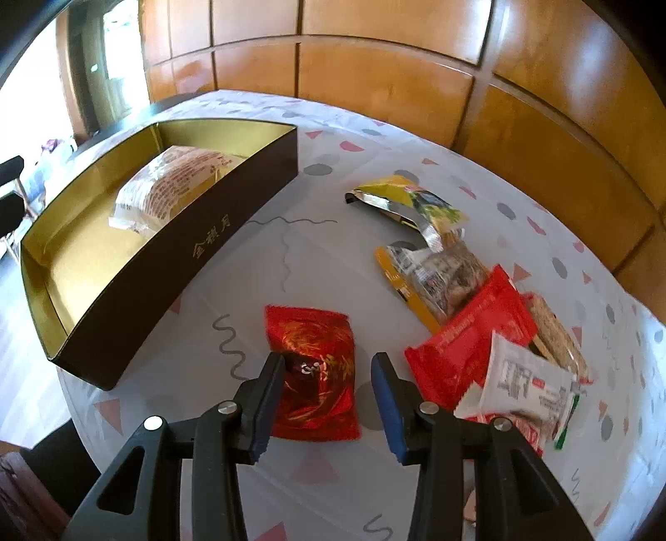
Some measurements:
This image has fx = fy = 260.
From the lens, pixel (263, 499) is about 9.9 cm away.
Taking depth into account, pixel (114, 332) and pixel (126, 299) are 2.2 cm apart.
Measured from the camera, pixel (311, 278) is 17.7 cm away.
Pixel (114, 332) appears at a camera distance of 10.9 cm.
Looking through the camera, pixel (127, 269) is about 10.6 cm away.
